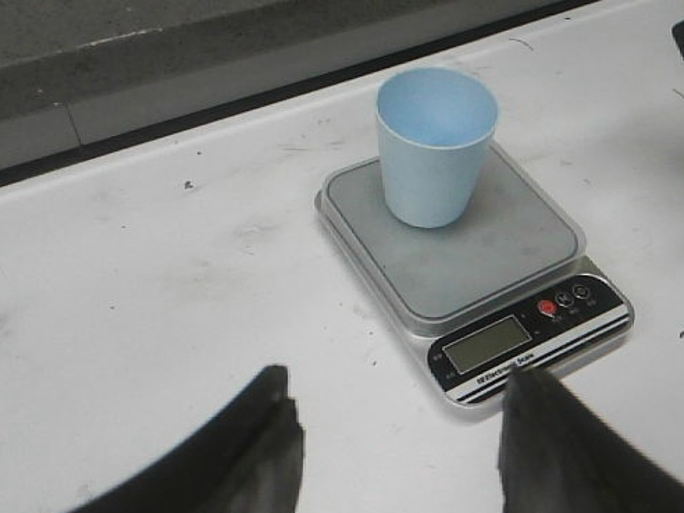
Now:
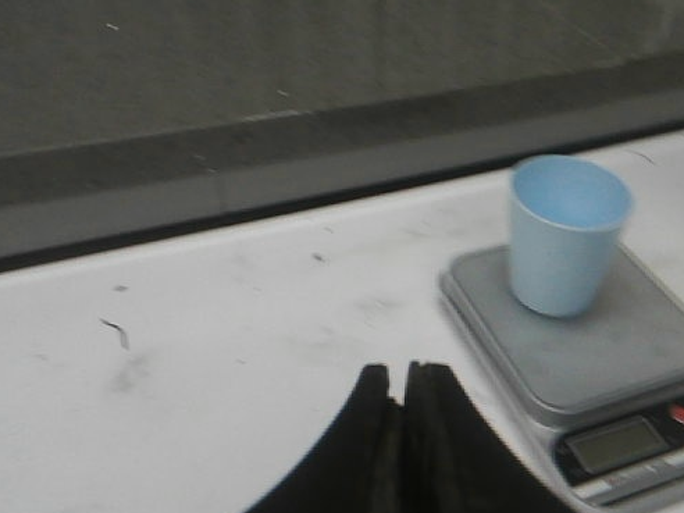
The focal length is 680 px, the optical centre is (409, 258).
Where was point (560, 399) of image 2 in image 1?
[434, 311]
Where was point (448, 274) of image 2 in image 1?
[323, 193]
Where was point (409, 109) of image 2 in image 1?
[268, 15]
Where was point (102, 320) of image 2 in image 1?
out of view
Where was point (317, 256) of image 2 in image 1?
[187, 183]
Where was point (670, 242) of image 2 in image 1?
[546, 133]
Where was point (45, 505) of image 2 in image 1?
out of view
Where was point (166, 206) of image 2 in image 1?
[15, 145]
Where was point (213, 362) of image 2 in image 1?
[89, 308]
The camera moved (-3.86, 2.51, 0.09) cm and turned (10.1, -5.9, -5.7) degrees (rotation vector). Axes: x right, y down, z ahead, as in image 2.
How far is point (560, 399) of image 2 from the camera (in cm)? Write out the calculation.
Match in image 1: (434, 311)
Lens distortion: small
With the camera's turn undone = (434, 311) rotated by (-10.1, 5.9, 5.7) degrees = (495, 441)
Parallax in x = 495 - 560 = -65 px
Pixels from centre = 495 - 409 = 86 px
Depth = (focal length × move right - pixels from centre × move ahead) / parallax = (680 × (-3.86) - 86 × 0.09) / (-65) = (-2624.8 - 7.74) / (-65) = -2632.54 / (-65) = 40.5 cm
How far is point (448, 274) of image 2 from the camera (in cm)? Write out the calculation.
Match in image 1: (323, 193)
Lens distortion: small
With the camera's turn undone = (323, 193) rotated by (-10.1, 5.9, 5.7) degrees = (394, 308)
Parallax in x = 394 - 448 = -54 px
Pixels from centre = 394 - 409 = -15 px
Depth = (focal length × move right - pixels from centre × move ahead) / parallax = (680 × (-3.86) - (-15) × 0.09) / (-54) = (-2624.8 - (-1.35)) / (-54) = -2623.45 / (-54) = 48.6 cm
